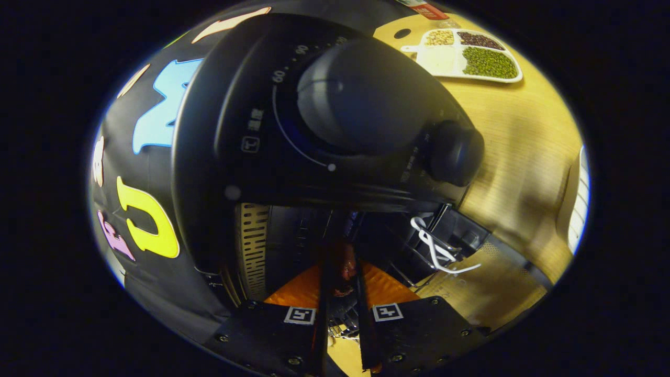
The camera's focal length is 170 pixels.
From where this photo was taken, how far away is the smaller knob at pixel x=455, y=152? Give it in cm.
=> The camera sees the smaller knob at pixel x=455, y=152 at a depth of 5.6 centimeters.
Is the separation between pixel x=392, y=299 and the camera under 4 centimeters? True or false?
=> false
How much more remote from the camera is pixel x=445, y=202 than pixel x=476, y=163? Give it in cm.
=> Depth-wise, pixel x=445, y=202 exceeds pixel x=476, y=163 by 4.1 centimeters.
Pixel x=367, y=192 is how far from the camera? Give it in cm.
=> The distance from the camera to pixel x=367, y=192 is 6.3 centimeters.
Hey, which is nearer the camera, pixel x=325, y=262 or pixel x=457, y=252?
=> Looking at pixel x=325, y=262 and pixel x=457, y=252, what sits nearer the lens is pixel x=457, y=252.
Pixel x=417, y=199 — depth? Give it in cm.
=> Pixel x=417, y=199 lies at roughly 8.2 centimeters from the camera.
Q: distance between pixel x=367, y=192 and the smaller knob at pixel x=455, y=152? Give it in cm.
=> distance from pixel x=367, y=192 to the smaller knob at pixel x=455, y=152 is roughly 4.3 centimeters
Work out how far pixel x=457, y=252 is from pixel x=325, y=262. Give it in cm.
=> From pixel x=457, y=252 to pixel x=325, y=262 it is 9.2 centimeters.
